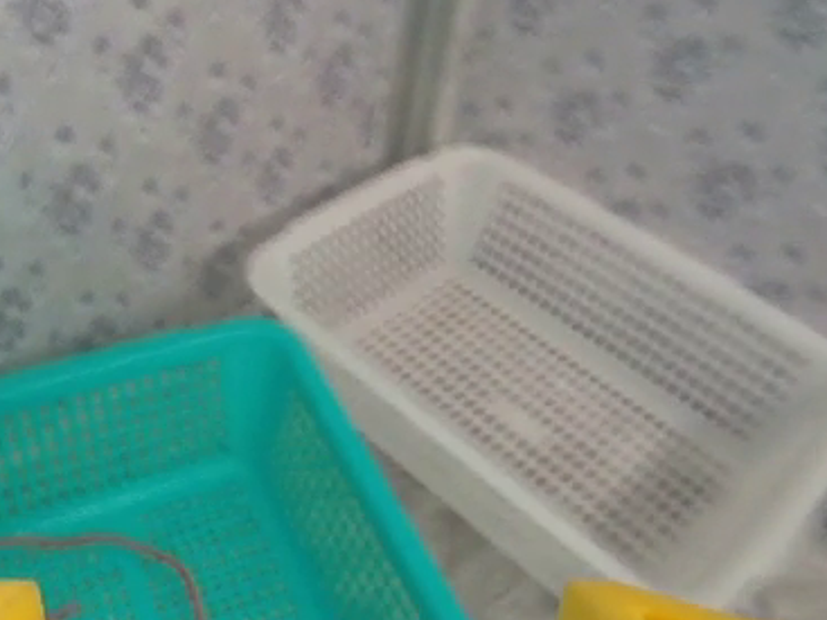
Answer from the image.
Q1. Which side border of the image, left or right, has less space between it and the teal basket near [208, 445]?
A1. left

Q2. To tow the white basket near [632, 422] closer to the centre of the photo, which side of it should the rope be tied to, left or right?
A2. left

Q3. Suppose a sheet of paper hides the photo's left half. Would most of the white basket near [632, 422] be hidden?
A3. no

